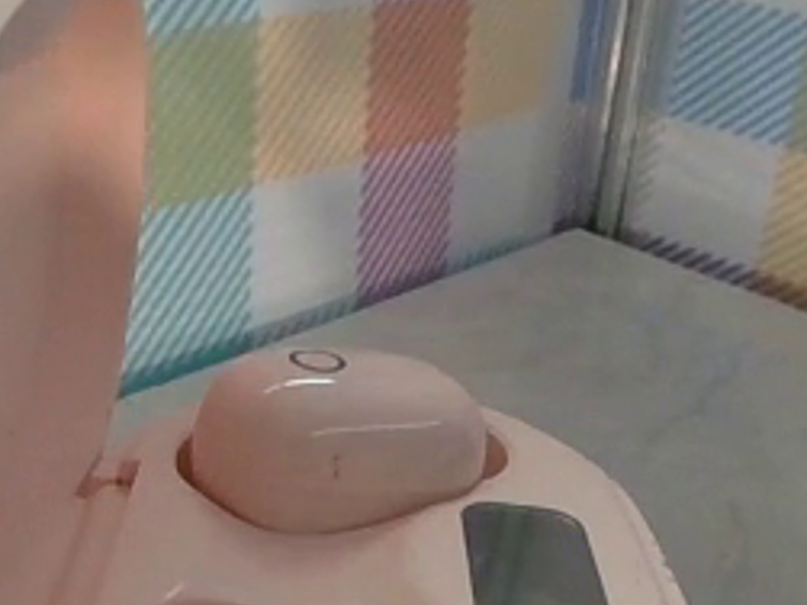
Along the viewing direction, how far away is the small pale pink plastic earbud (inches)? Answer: Somewhere near 3 inches.
